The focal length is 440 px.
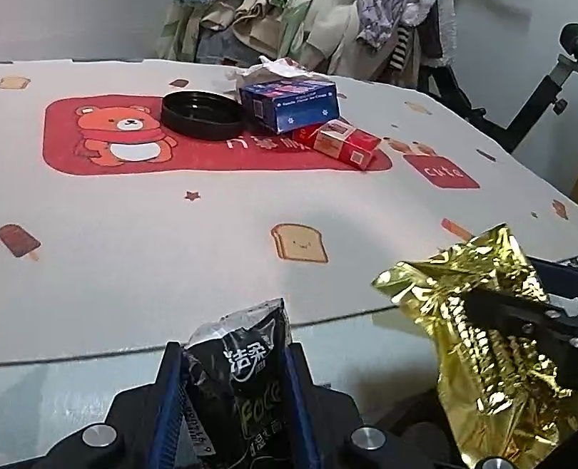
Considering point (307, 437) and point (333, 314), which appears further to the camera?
point (333, 314)

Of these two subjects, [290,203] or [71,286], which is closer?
[71,286]

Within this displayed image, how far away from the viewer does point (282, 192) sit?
1.264 feet

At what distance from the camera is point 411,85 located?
113.5 centimetres

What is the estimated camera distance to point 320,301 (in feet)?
0.95

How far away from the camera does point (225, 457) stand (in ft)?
0.35

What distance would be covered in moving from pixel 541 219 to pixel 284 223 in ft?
1.26

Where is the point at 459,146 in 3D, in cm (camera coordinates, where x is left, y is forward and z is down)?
(-27.1, 64.6, -13.7)

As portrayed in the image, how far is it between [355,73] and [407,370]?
874 millimetres

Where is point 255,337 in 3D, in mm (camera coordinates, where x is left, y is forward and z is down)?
(9, 123, 29)

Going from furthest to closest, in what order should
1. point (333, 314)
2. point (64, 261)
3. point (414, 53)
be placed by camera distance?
point (414, 53), point (333, 314), point (64, 261)

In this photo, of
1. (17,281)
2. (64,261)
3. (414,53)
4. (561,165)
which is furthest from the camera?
(561,165)

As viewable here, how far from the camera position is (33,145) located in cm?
34.4

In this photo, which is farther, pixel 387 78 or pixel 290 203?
pixel 387 78

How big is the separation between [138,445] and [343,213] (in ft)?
1.06

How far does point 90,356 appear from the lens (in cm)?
20.6

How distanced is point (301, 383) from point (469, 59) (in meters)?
1.74

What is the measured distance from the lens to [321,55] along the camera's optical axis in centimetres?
94.1

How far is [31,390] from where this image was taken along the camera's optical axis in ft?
0.59

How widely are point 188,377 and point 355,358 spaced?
0.17m

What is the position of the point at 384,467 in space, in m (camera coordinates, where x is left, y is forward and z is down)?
(-0.019, 0.071, 0.042)

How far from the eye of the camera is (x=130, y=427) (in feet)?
0.27

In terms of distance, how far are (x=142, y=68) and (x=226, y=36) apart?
522mm
